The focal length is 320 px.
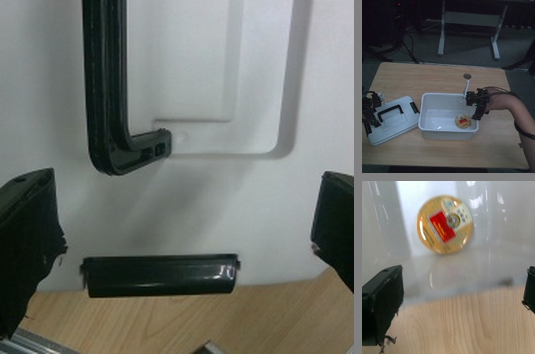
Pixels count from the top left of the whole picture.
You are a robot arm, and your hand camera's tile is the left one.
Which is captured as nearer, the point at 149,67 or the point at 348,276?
the point at 348,276

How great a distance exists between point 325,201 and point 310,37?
0.071 metres

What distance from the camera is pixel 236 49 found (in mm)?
128

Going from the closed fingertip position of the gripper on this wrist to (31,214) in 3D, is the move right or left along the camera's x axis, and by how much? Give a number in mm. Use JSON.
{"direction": "left", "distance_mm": 39}

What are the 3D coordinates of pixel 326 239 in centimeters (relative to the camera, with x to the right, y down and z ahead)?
(4.2, 1.8, 9.3)

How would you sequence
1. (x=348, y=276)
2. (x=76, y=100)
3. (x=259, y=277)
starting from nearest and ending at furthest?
(x=348, y=276), (x=76, y=100), (x=259, y=277)

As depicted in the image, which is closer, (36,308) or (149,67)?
(149,67)

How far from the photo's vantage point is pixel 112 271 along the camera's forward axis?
14.0cm

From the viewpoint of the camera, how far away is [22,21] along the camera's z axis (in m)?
0.114

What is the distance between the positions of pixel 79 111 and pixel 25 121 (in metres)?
0.021

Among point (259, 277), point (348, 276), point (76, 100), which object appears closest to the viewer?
point (348, 276)

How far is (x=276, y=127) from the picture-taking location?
139mm

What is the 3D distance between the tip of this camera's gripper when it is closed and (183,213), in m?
0.028

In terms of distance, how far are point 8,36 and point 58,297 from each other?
0.417 feet

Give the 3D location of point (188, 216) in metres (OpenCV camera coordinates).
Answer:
(0.005, 0.017, 0.141)

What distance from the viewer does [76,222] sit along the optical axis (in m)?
0.135

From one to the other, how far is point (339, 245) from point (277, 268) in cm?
6.8

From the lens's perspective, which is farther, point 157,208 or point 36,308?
point 36,308

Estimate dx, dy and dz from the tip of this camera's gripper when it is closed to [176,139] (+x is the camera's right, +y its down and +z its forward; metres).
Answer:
(-0.003, -0.023, 0.020)

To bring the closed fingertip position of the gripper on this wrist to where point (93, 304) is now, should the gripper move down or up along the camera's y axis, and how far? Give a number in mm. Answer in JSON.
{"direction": "down", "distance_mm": 61}

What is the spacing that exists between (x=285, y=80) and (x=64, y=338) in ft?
0.563

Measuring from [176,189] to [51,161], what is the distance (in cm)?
5.3

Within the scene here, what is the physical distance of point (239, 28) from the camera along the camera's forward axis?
0.413 ft

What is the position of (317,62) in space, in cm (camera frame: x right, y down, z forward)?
(5.6, -4.5, 13.0)

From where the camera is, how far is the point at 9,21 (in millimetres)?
113

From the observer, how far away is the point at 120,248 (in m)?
0.141

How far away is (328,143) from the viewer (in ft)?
0.456
